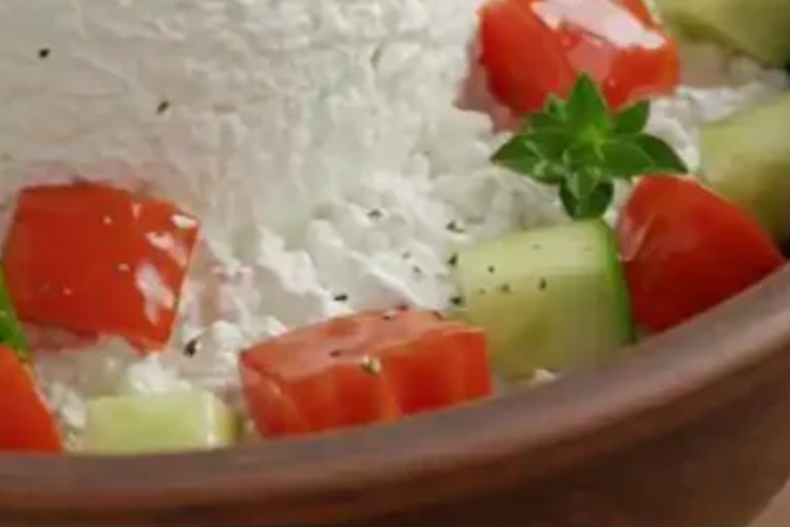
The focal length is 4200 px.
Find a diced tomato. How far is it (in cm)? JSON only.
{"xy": [362, 372], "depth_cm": 37.7}
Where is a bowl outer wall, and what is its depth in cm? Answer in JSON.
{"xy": [68, 483], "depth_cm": 33.5}
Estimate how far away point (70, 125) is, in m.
0.407
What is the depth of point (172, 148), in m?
0.408
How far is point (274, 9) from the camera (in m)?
0.408
